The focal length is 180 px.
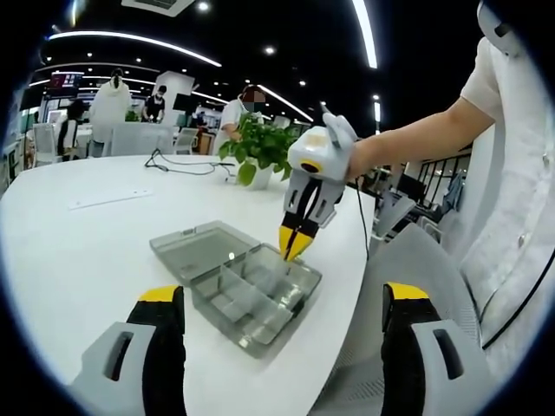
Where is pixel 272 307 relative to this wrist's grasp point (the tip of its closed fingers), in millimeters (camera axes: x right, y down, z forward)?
(-14, 55, 70)

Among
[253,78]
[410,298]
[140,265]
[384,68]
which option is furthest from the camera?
[253,78]

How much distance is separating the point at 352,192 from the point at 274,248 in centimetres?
135.2

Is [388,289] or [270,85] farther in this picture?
[270,85]

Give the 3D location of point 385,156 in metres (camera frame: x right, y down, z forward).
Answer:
(0.163, -0.079, 0.246)

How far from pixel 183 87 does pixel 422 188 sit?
20.884 ft

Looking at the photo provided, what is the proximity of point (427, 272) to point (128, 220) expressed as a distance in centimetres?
57.6

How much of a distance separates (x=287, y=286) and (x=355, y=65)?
3.916 metres

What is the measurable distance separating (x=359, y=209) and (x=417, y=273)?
0.773m

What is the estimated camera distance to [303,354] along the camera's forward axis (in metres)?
0.167

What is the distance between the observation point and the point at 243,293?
211 millimetres

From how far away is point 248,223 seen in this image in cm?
45.7

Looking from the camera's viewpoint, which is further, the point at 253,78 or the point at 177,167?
the point at 253,78

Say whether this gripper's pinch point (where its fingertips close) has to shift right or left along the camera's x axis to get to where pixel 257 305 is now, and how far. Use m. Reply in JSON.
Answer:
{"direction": "left", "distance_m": 0.035}

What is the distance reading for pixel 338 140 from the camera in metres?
0.188

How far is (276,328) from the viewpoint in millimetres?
198

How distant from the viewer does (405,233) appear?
36.6cm

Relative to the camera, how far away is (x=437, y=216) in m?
2.005

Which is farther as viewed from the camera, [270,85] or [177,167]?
[270,85]

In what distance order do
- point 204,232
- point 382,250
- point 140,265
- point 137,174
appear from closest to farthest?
point 140,265 → point 204,232 → point 382,250 → point 137,174

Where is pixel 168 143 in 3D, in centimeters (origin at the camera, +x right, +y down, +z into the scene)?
(-74.1, -41.7, 98.1)

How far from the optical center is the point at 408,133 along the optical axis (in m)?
0.218

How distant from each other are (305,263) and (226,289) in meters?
0.183

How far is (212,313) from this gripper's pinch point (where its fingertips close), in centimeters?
11.0

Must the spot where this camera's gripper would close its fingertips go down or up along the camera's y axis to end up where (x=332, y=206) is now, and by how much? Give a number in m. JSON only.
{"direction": "up", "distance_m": 0.059}

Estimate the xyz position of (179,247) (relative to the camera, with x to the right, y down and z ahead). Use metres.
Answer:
(-0.164, 0.065, 0.254)

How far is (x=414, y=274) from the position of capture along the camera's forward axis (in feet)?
0.780
